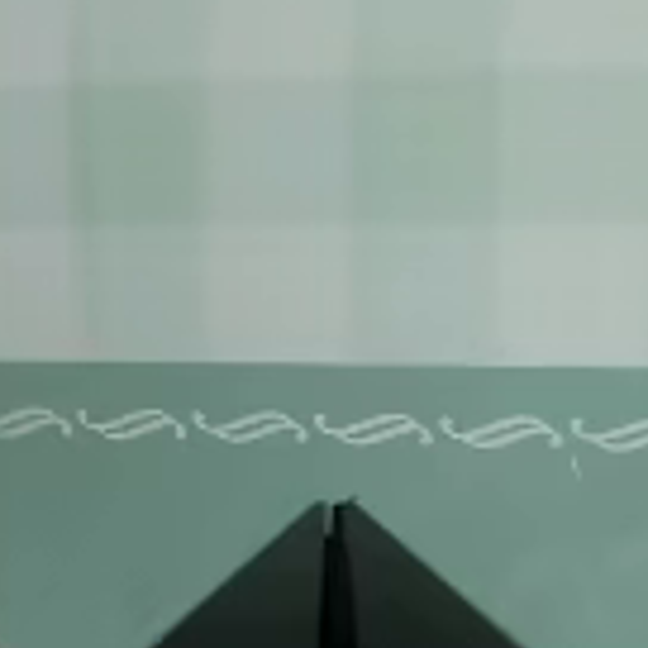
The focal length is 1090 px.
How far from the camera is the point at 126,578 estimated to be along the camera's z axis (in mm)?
353

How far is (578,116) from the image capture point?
298mm

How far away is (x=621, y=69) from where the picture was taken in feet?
0.961

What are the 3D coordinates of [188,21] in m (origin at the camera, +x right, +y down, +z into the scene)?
(-0.039, -0.086, 0.311)

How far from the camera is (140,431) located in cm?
34.1

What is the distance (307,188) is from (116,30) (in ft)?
0.235

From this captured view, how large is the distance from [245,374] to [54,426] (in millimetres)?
66

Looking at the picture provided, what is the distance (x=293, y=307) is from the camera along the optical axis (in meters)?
0.324

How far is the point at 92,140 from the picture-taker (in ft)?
1.063

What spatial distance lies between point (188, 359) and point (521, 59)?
0.431ft

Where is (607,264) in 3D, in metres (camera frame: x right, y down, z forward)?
(0.079, -0.017, 0.305)

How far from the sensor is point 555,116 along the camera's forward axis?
0.299 meters

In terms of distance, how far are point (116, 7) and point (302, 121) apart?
6.3 cm

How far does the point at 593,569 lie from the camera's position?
323 mm

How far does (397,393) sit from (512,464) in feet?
0.130

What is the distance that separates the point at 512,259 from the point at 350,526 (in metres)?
0.147

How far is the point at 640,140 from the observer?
29.6 centimetres

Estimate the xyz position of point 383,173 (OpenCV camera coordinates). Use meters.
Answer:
(0.017, -0.043, 0.311)
